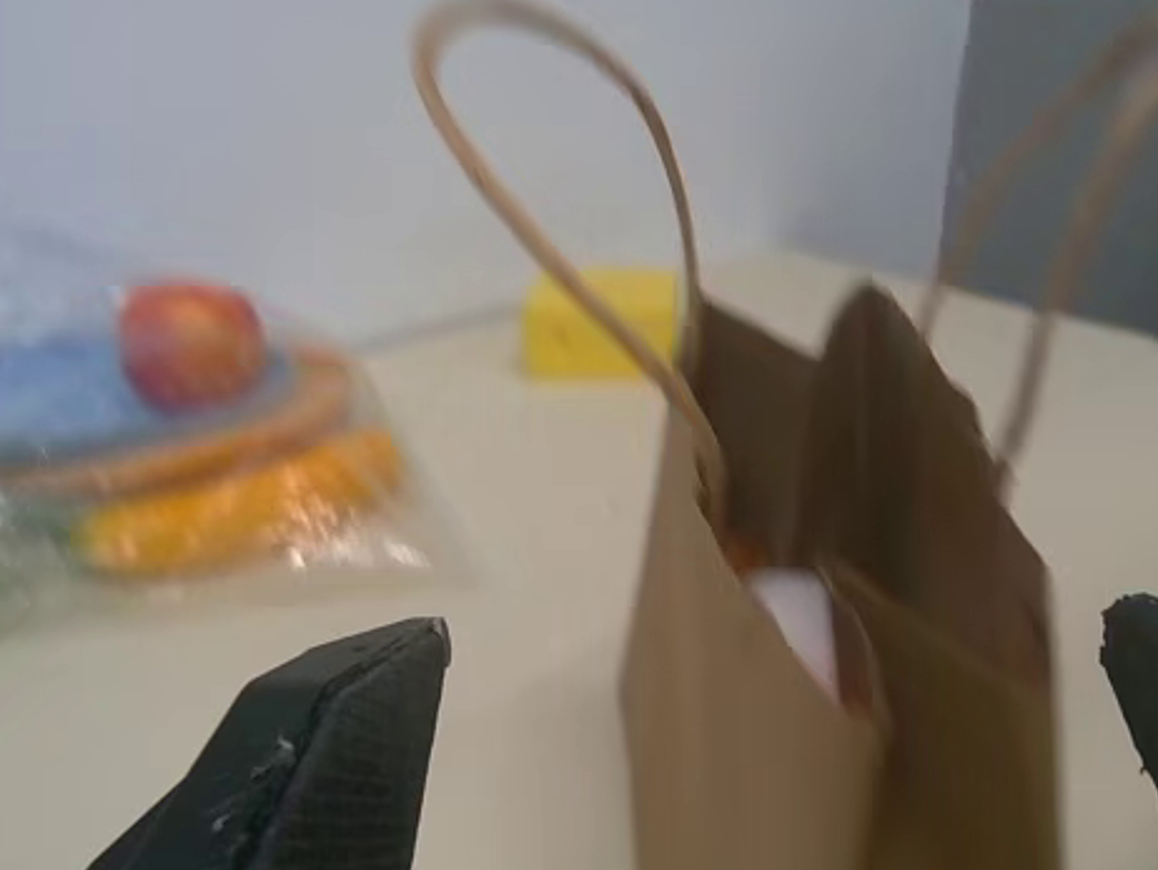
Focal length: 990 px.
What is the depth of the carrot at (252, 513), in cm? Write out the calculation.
Actual size ≈ 14.0 cm
Endpoints: (88, 563), (402, 468)
Size in the image = √((402 - 88)² + (563 - 468)²) = 328 px
Distance from the camera = focal length · actual size / size in the image = 990 · 14.0 / 328 = 42.3 cm
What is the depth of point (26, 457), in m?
0.414
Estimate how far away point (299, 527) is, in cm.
43.4
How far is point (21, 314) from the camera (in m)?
0.528
